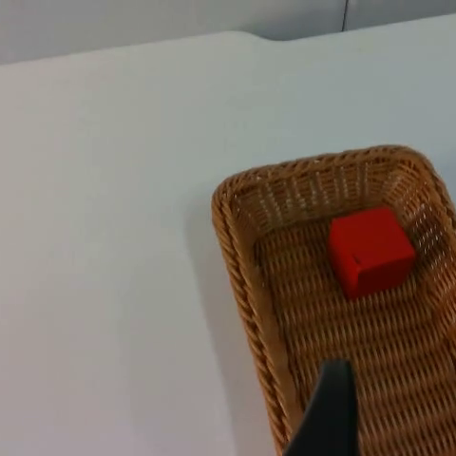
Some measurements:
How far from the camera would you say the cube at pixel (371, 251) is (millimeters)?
439 mm
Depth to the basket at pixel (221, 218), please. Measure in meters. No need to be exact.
0.45 m
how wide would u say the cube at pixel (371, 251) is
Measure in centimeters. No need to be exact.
6 cm
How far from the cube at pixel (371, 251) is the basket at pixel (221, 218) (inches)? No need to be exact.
5 in
